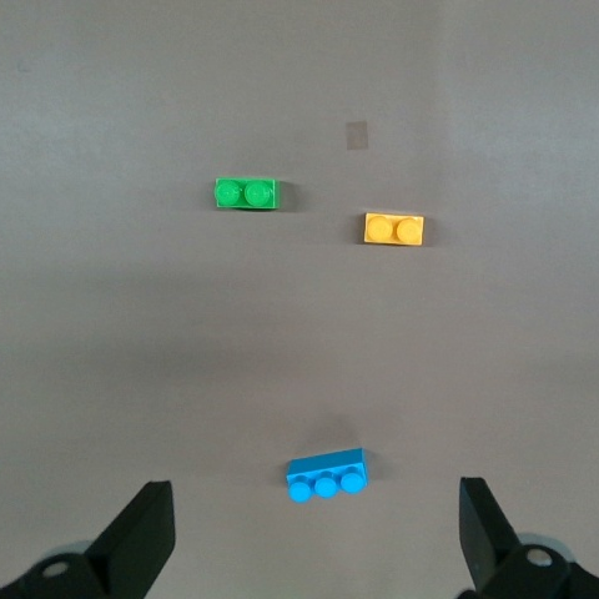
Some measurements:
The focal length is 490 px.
If this picture were rotated 90 degrees clockwise, which of the block seen at 325,474 or the green brick seen at 252,194 would be further left? The block
Suppose the image is mirrored top-to-bottom; is the block seen at 325,474 then positioned higher in it than the green brick seen at 252,194? Yes
